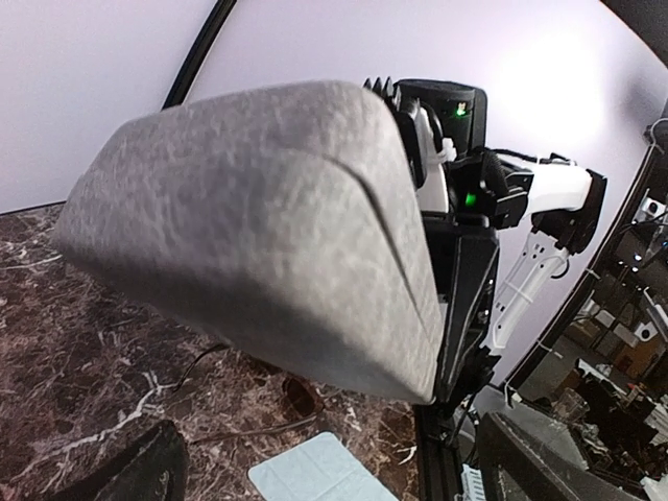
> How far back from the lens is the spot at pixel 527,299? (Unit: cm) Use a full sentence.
The z-distance from the camera to the spot at pixel 527,299 is 46.3 centimetres.
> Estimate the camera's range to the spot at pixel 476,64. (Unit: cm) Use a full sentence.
In camera coordinates, the spot at pixel 476,64 has a depth of 61.1 centimetres.
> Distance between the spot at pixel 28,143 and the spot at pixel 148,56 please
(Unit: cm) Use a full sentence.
Taking depth into account, the spot at pixel 28,143 and the spot at pixel 148,56 are 28.9 centimetres apart.
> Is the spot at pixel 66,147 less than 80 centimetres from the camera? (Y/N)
Y
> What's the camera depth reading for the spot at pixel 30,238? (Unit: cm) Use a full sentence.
The estimated depth of the spot at pixel 30,238 from the camera is 39.4 centimetres.
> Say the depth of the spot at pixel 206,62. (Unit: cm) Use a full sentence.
Seen from the camera, the spot at pixel 206,62 lies at a depth of 70.9 centimetres.
